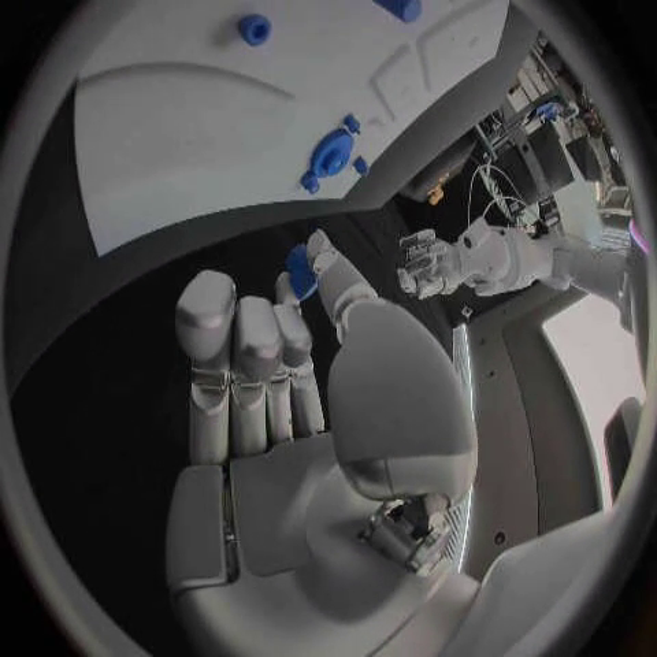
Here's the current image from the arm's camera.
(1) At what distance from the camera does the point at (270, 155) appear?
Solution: Approx. 14.2 centimeters.
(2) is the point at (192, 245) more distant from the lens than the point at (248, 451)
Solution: Yes.
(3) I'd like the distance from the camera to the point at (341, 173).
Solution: Approx. 25.8 centimeters.
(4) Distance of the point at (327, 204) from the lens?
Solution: Approx. 35.0 centimeters.
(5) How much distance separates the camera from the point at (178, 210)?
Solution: Approx. 11.7 centimeters.
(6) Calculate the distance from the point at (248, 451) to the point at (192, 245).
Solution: Approx. 18.8 centimeters.
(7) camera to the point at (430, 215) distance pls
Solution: Approx. 225.8 centimeters.
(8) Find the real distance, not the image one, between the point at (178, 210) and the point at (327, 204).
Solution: Approx. 29.6 centimeters.
